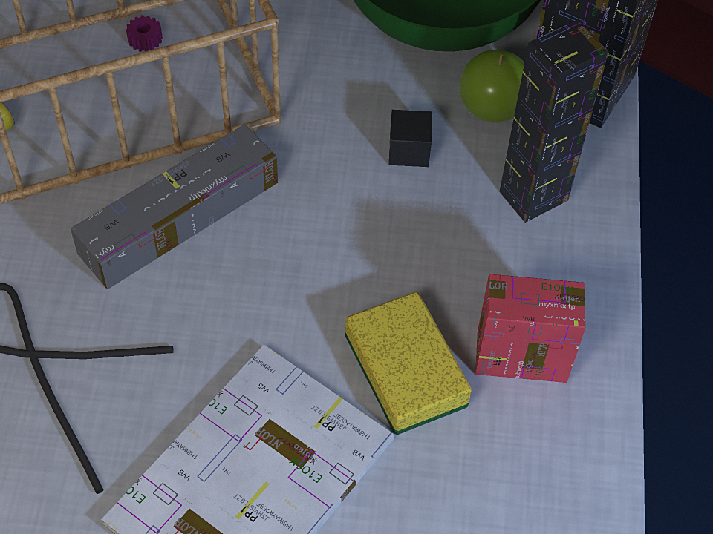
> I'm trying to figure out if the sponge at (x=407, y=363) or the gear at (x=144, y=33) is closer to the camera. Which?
The sponge
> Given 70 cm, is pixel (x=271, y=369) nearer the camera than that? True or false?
False
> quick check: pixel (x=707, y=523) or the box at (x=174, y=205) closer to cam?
The box at (x=174, y=205)
